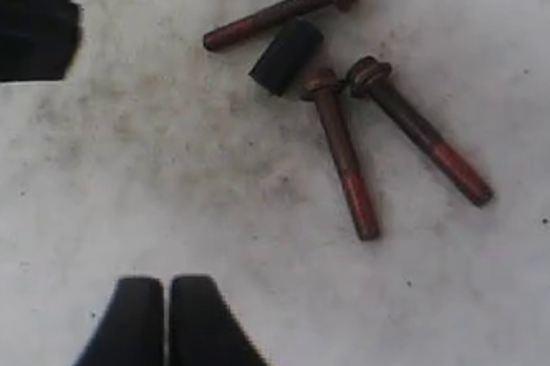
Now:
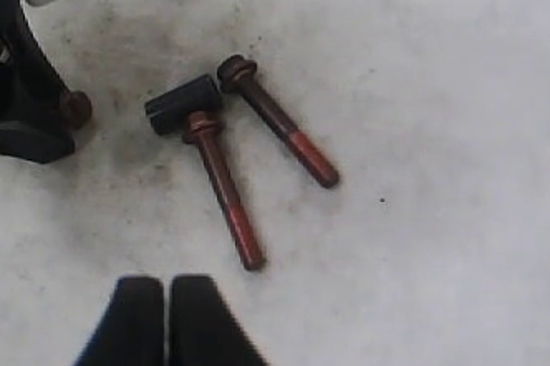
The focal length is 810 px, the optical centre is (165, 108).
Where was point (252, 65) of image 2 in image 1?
[386, 68]
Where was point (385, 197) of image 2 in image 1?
[547, 218]
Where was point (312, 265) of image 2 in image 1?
[463, 292]
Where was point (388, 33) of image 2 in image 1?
[544, 29]
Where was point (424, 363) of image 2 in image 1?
out of view
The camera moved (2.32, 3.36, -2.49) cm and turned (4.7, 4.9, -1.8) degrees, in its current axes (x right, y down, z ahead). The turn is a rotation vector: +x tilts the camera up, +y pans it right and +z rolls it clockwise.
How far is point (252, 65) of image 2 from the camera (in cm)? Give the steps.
In image 1: (386, 68)
Lens distortion: small
Corrected for the turn = (386, 68) rotated by (-4.7, -4.9, 1.8) degrees = (313, 140)
Disparity in y = 140 − 65 = 75 px
Pixels from centre = 140 − 108 = 32 px
Depth = (focal length × move down − pixels from centre × move ahead) ÷ disparity = (810 × 3.36 − 32 × (-2.49)) ÷ 75 = (2721.6 − (-79.68)) ÷ 75 = 2801.28 ÷ 75 = 37.4 cm
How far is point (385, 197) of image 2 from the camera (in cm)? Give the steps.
In image 1: (547, 218)
Lens distortion: small
Corrected for the turn = (547, 218) rotated by (-4.7, -4.9, 1.8) degrees = (466, 292)
Disparity in y = 292 − 197 = 95 px
Pixels from centre = 292 − 108 = 184 px
Depth = (focal length × move down − pixels from centre × move ahead) ÷ disparity = (810 × 3.36 − 184 × (-2.49)) ÷ 95 = (2721.6 − (-458.16)) ÷ 95 = 3179.76 ÷ 95 = 33.5 cm
